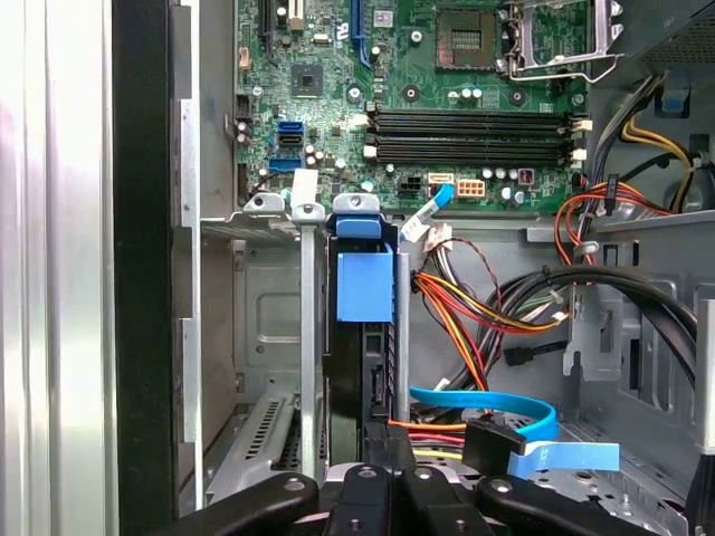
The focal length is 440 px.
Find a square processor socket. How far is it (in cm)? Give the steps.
Position in the image: (465, 30)
Edges: (437, 39), (495, 41)
Apparent span = √((495 - 437)² + (41 - 39)²) = 58 px
Actual span ≈ 4.1 cm
Distance = focal length · actual span / apparent span = 440 · 4.1 / 58 = 31.1 cm
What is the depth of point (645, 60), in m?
0.279
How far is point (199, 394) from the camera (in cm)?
15.7
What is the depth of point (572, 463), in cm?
12.2
